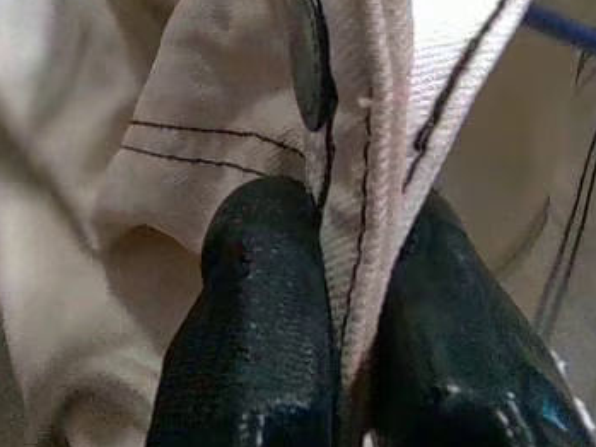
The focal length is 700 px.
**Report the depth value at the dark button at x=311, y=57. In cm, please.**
7.0cm

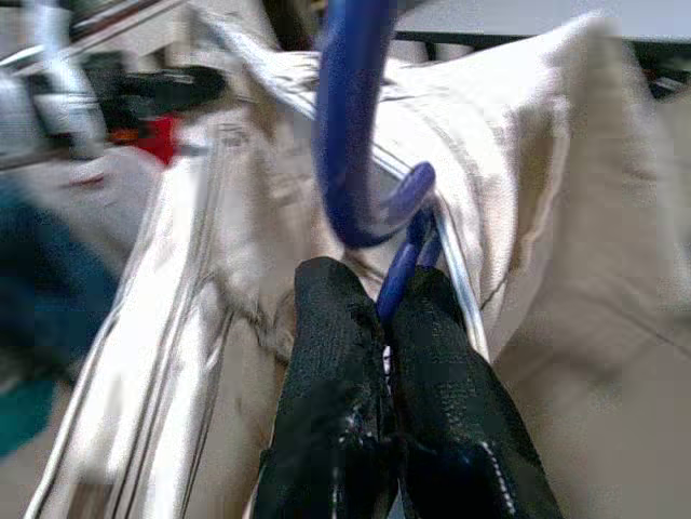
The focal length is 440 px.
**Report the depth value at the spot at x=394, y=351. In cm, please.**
7.3cm

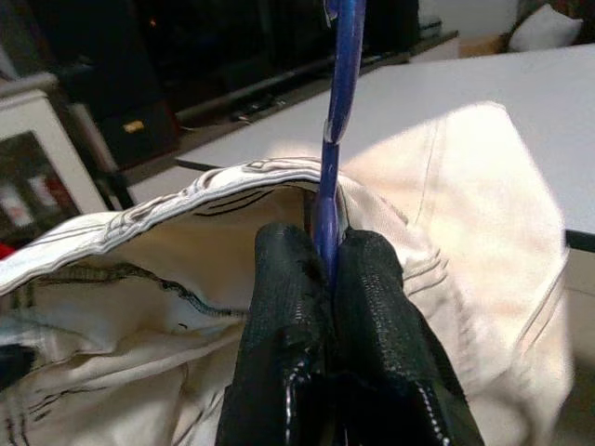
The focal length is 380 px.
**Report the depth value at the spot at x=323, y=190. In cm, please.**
9.6cm

